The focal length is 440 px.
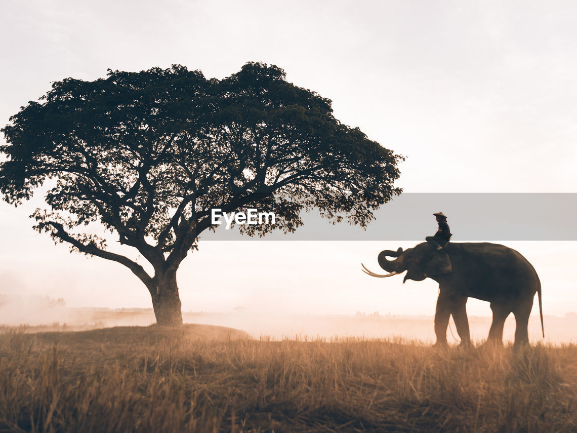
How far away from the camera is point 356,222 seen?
2192 centimetres

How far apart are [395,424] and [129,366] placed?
400 cm

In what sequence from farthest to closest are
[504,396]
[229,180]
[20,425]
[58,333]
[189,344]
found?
[229,180] > [58,333] > [189,344] > [504,396] > [20,425]

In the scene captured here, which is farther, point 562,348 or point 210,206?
point 210,206

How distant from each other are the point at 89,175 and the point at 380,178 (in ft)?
44.2

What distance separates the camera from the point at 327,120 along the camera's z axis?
18.5m

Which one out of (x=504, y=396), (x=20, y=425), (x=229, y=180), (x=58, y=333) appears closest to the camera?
(x=20, y=425)

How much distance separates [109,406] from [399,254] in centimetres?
908

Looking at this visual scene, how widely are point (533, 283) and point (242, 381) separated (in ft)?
26.9

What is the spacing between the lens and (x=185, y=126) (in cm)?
1759

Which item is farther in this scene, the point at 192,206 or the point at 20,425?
the point at 192,206

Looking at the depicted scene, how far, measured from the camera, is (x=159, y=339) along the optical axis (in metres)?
15.3

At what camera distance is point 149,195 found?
20789 millimetres

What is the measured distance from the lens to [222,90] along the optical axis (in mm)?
19201

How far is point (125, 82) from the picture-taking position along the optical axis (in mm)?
20015

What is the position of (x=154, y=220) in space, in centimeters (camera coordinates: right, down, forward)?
(-678, 17, 2215)

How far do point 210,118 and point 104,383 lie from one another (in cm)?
1340

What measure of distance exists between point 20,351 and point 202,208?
12.6m

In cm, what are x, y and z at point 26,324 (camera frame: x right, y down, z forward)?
(-1258, 519, 2112)

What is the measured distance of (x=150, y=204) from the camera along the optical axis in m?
20.8

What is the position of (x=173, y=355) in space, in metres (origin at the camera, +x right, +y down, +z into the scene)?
(-2.05, 2.49, 7.86)

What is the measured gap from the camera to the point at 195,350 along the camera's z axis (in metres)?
8.47

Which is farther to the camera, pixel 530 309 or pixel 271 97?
pixel 271 97
